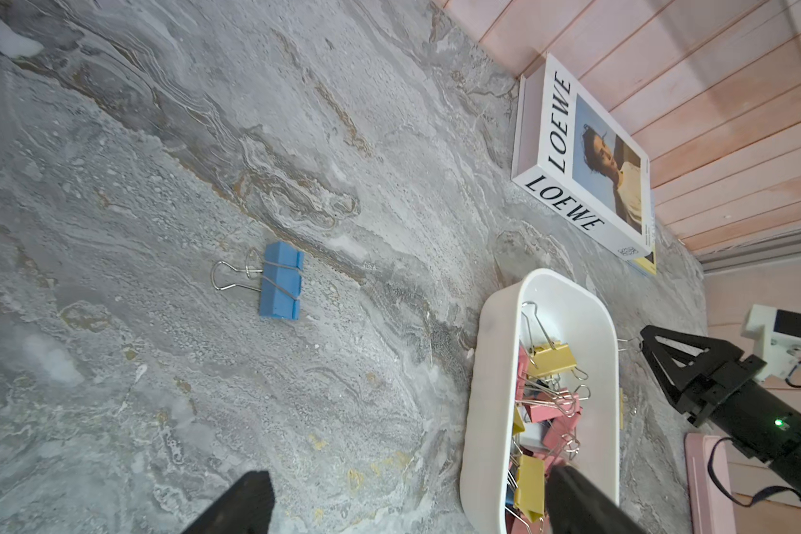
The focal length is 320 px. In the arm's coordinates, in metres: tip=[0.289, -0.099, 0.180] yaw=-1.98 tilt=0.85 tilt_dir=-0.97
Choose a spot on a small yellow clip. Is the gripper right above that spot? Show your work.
Small yellow clip: at (531, 472)
Where the gripper would land: (290, 418)
Error right in the image ≈ 0.215 m
Error up in the image ≈ -0.056 m
Image right, in the arm's axes = (cos(yaw), sin(yaw)) = (cos(-1.98), sin(-1.98)) = (-0.398, -0.917)
Image up, in the arm's axes = (-sin(yaw), cos(yaw)) = (0.917, -0.398)
Move = error right · image right + error up · image up = 0.215 · (-0.398, -0.917) + (-0.056) · (0.917, -0.398) = (-0.137, -0.175) m
New position = tip + move = (0.289, -0.099) + (-0.137, -0.175) = (0.152, -0.274) m
Length of the move = √((-0.137)² + (-0.175)²) = 0.222 m
Lined up (within 0.02 m)? 0.222 ≥ 0.02, so no
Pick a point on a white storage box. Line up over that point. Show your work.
White storage box: at (573, 311)
Where the gripper would land: (290, 418)
Error right in the image ≈ 0.287 m
Error up in the image ≈ 0.092 m
Image right, in the arm's axes = (cos(yaw), sin(yaw)) = (cos(-1.98), sin(-1.98)) = (-0.398, -0.917)
Image up, in the arm's axes = (-sin(yaw), cos(yaw)) = (0.917, -0.398)
Move = error right · image right + error up · image up = 0.287 · (-0.398, -0.917) + 0.092 · (0.917, -0.398) = (-0.030, -0.300) m
New position = tip + move = (0.289, -0.099) + (-0.030, -0.300) = (0.259, -0.399) m
Length of the move = √((-0.030)² + (-0.300)²) = 0.301 m
Already lined up (within 0.02 m)? 0.301 ≥ 0.02, so no
